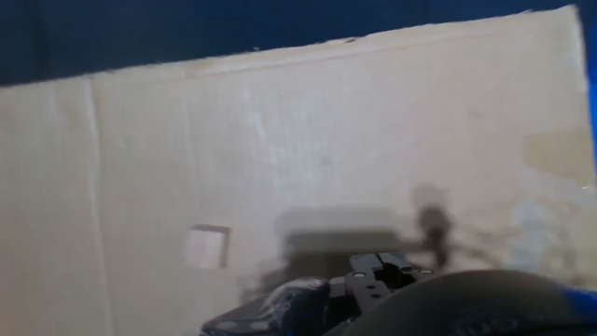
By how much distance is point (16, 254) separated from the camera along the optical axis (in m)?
0.35

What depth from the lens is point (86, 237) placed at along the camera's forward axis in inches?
13.79

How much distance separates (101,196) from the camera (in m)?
0.35
